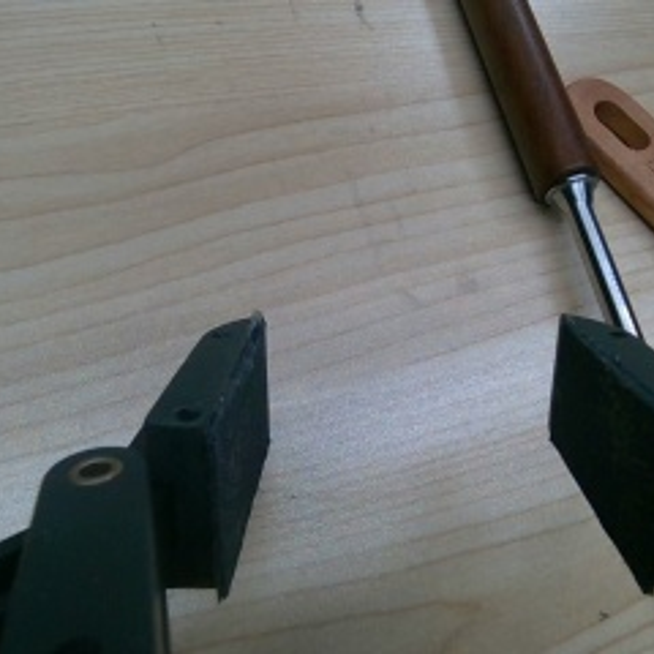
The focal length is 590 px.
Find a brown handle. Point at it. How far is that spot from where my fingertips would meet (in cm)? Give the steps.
Where the fingertips would meet: at (400, 366), depth ~ 11.4 cm
Brown handle: at (546, 132), depth ~ 15.9 cm
Forward = object depth - fingertip depth = 15.9 - 11.4 = 4.5 cm
Right of the fingertips ~ 4.3 cm
Down from the fingertips ~ -6.0 cm
Total distance = sqrt(forward**2 + right**2 + down**2) = sqrt(4.5**2 + 4.3**2 + (-6.0)**2) = 8.6 cm
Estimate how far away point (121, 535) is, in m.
0.057
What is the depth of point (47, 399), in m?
0.128
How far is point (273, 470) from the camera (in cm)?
12.9
